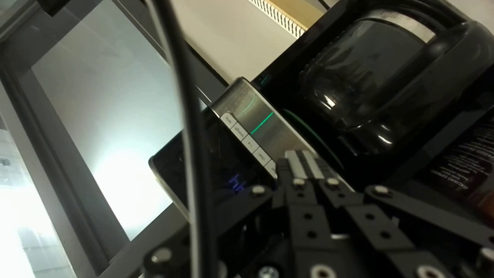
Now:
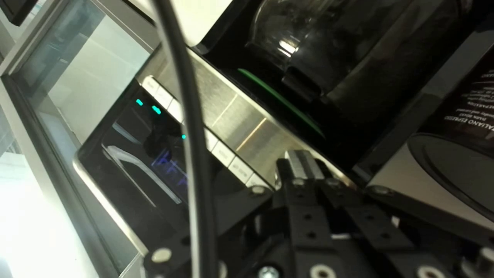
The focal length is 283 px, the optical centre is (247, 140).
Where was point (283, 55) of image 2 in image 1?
[325, 107]
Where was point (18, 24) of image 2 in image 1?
[51, 14]
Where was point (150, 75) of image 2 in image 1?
[228, 111]
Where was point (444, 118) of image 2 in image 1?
[431, 171]
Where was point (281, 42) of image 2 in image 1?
[325, 96]
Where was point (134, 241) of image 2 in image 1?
hidden
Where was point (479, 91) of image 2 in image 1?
[456, 157]
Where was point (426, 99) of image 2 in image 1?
[422, 155]
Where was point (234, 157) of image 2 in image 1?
hidden
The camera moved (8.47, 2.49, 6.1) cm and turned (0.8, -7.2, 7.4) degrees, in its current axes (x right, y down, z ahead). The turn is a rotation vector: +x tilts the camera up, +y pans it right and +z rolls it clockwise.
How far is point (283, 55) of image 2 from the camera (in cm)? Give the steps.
Match in image 1: (325, 107)
Lens distortion: small
Corrected for the turn = (325, 107) rotated by (-0.8, 7.2, -7.4) degrees = (360, 97)
Disparity in x = 360 − 283 = 77 px
Pixels from centre = 360 − 247 = 113 px
Depth = (focal length × move right − pixels from centre × move ahead) ÷ disparity = (283 × 8.47 − 113 × 6.1) ÷ 77 = (2397.01 − 689.3) ÷ 77 = 1707.71 ÷ 77 = 22.2 cm
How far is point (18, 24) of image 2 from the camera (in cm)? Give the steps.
Match in image 1: (51, 14)
Lens distortion: small
Corrected for the turn = (51, 14) rotated by (-0.8, 7.2, -7.4) degrees = (88, 50)
Disparity in x = 88 − 18 = 70 px
Pixels from centre = 88 − 247 = -159 px
Depth = (focal length × move right − pixels from centre × move ahead) ÷ disparity = (283 × 8.47 − (-159) × 6.1) ÷ 70 = (2397.01 − (-969.9)) ÷ 70 = 3366.91 ÷ 70 = 48.1 cm
